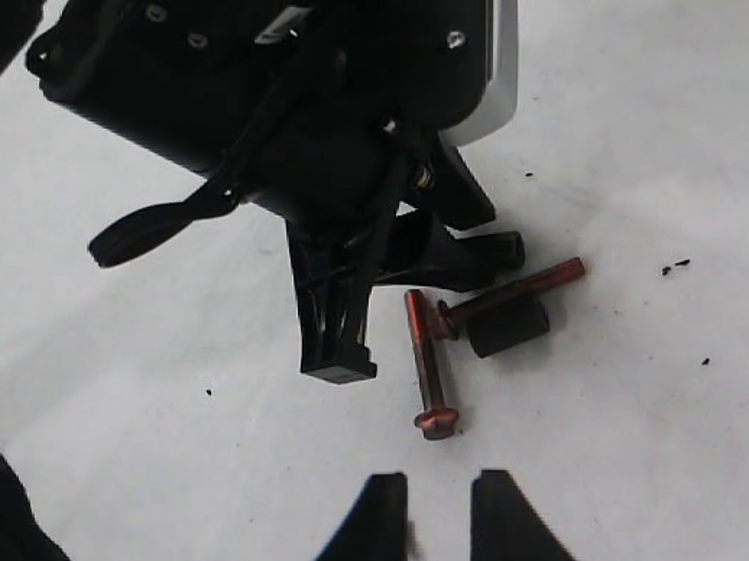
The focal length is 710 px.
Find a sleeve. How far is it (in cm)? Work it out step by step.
Pixel: (511, 327)
Opposite edges: (468, 340), (545, 311)
Apparent size = √((545 - 468)² + (340 - 311)²) = 82 px
Physical size ≈ 3.6 cm
Depth = focal length × physical size / apparent size = 710 × 3.6 / 82 = 31.2 cm
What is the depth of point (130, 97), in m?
0.166
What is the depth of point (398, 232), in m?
0.248
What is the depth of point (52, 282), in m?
0.447
